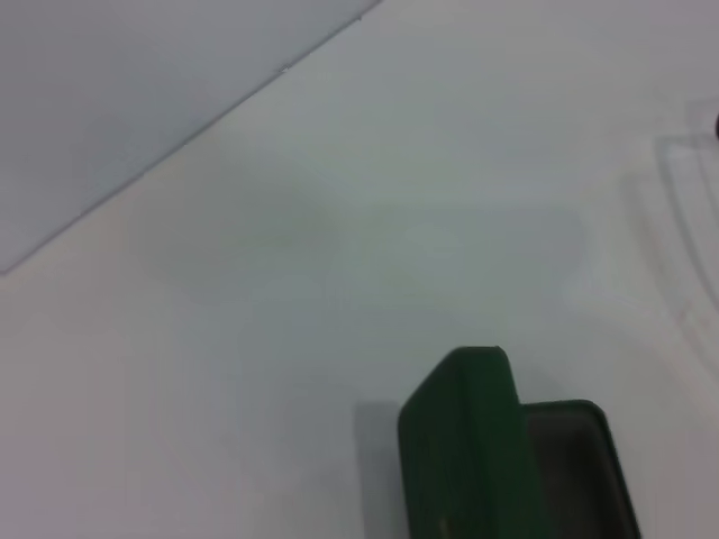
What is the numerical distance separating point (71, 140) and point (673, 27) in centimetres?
32.5

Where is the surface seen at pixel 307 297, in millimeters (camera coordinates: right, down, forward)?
(-20, 11, 302)

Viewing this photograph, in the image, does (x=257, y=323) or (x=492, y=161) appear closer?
(x=257, y=323)

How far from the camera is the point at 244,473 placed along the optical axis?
264 mm

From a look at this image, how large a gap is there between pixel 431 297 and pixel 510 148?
9.5 cm

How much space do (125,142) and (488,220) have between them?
0.559 ft

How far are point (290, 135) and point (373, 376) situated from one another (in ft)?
0.446

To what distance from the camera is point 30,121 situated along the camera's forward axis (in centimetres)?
26.4

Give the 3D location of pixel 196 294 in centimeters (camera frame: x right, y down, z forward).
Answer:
(-6.9, 1.0, 30.3)

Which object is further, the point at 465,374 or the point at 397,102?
the point at 397,102

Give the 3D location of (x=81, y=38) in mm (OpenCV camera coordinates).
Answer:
(-100, -87, 257)

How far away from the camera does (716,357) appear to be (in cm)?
28.9

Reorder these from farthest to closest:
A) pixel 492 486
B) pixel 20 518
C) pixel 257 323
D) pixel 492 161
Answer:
pixel 492 161 → pixel 257 323 → pixel 20 518 → pixel 492 486

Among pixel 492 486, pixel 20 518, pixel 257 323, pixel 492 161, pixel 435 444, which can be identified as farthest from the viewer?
pixel 492 161

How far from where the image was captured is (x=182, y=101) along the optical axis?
0.322 m

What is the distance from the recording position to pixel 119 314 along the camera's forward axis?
298 millimetres

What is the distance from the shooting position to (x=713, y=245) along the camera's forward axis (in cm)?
31.7

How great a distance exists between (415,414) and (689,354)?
13.2cm

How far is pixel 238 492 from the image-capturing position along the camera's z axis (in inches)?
10.26

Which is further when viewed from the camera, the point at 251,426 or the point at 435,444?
the point at 251,426

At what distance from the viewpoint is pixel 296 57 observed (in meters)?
0.368

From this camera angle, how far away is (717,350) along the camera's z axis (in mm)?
291
